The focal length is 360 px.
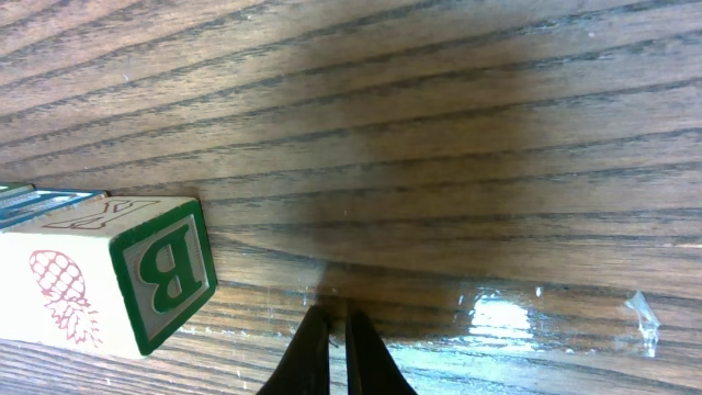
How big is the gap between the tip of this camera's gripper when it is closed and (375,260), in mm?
21

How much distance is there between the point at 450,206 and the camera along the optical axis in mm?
80

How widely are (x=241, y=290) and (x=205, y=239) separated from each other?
1.8 centimetres

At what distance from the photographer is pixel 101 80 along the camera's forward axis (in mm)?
93

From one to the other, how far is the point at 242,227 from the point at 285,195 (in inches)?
0.65

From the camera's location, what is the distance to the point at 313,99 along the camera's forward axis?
0.080 meters

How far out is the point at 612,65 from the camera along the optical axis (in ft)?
0.211

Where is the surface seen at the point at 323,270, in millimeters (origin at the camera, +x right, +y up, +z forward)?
(-7, -20, 94)

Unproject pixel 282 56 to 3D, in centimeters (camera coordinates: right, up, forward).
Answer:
(-1.5, 3.1, 7.9)

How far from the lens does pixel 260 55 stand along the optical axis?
8.0cm

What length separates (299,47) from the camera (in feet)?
0.254

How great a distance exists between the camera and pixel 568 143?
2.76 inches

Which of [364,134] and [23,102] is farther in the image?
[23,102]

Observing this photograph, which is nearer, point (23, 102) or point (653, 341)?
point (653, 341)

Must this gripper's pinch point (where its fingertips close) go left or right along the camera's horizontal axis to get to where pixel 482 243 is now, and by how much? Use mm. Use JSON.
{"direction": "right", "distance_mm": 31}

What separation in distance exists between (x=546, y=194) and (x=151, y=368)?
0.448ft

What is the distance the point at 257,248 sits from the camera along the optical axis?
3.82 inches

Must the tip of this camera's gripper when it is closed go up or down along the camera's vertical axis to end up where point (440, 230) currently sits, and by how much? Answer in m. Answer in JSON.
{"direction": "up", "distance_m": 0.027}

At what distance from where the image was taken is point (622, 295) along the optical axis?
0.077 m

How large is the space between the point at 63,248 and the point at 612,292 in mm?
118

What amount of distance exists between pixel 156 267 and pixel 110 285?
0.034 feet

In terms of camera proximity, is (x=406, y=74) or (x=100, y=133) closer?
(x=406, y=74)

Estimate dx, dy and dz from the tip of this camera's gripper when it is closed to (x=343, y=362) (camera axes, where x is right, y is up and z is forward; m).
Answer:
(-0.001, -0.013, 0.007)

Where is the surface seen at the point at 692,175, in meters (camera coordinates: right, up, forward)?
(0.065, 0.004, 0.067)
